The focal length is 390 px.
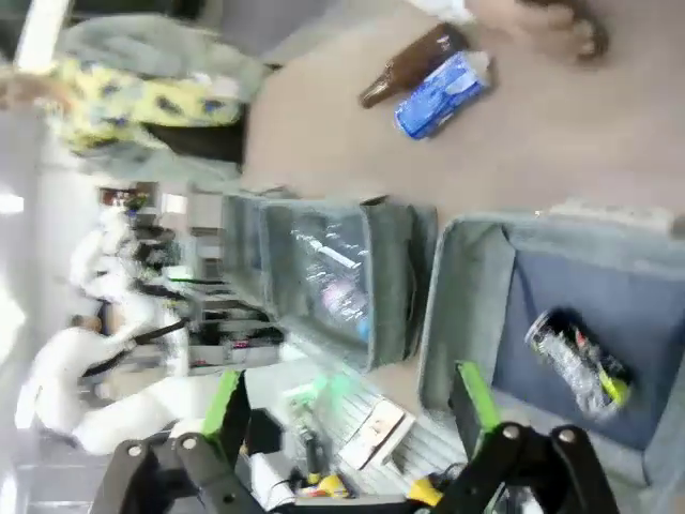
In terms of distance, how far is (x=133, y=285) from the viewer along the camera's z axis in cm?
85.7

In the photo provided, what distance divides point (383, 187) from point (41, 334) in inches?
203.71

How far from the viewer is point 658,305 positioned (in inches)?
9.76

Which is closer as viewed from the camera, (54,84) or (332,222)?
(332,222)

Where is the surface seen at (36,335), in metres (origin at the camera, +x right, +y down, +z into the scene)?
(-3.801, 0.891, 3.652)

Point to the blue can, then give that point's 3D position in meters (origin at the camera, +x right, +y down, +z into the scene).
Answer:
[441, 95], at (0.112, -0.191, 0.400)

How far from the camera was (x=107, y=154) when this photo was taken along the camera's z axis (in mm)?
1066

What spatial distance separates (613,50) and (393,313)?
0.385m

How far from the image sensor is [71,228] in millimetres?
4039

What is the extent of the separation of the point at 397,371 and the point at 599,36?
499 mm

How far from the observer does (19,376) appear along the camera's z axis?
121.07 inches

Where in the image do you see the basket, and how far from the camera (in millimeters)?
(460,278), 393 millimeters

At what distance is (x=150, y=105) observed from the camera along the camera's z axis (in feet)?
3.046

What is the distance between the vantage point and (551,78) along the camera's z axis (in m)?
0.327

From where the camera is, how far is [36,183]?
3591 millimetres

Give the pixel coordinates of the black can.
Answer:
(573, 359)

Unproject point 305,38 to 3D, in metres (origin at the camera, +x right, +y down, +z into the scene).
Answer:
(-0.269, -1.613, 2.423)

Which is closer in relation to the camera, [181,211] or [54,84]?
[54,84]

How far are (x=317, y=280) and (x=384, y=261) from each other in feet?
0.725

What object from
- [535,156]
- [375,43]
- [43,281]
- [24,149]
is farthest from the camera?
[43,281]
